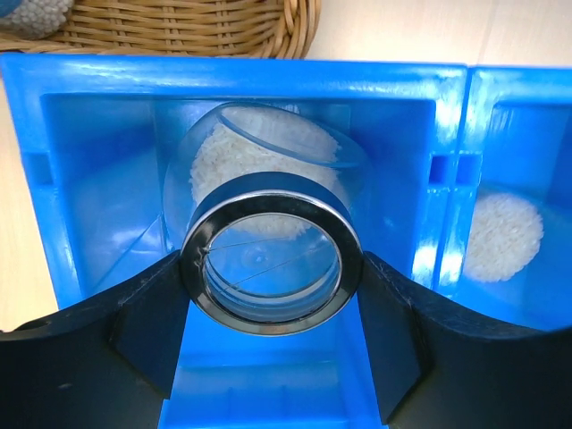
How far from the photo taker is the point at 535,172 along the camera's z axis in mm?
249

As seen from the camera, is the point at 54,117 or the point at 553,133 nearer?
the point at 54,117

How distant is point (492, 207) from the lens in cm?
21.8

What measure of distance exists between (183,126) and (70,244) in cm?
11.5

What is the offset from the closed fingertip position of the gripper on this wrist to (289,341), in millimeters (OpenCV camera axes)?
(6, 82, 131)

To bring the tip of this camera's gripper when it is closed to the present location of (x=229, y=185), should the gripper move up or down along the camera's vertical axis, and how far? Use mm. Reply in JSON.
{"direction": "up", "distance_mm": 29}

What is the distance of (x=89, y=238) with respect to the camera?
5.50 inches

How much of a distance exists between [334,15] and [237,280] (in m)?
0.17

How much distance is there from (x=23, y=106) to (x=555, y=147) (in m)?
0.30

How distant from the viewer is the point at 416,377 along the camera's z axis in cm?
7.9

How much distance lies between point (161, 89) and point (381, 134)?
10.3 centimetres

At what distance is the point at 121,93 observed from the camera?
0.11m

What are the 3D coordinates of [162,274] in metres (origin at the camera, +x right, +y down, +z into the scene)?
(-0.041, 0.018, 0.114)

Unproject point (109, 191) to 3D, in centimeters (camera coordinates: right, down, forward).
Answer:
(-8.1, -1.3, 15.8)

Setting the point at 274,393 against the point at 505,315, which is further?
the point at 505,315

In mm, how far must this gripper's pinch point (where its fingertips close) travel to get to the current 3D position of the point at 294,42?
94

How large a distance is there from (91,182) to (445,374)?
14.1cm

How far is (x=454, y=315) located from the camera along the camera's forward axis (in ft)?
0.26

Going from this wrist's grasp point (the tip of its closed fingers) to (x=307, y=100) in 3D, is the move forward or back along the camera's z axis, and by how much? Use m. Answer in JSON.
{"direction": "back", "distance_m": 0.025}

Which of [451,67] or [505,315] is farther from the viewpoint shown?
[505,315]

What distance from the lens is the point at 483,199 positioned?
0.22m

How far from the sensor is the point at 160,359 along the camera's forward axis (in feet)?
0.36

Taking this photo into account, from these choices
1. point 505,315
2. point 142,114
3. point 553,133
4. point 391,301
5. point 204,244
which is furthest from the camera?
point 505,315

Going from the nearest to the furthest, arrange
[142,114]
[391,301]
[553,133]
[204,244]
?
[391,301] → [204,244] → [142,114] → [553,133]

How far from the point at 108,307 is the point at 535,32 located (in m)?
0.28

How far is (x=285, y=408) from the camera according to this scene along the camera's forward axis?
24.7 cm

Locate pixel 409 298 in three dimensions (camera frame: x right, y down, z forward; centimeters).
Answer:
(3.2, 2.1, 9.2)
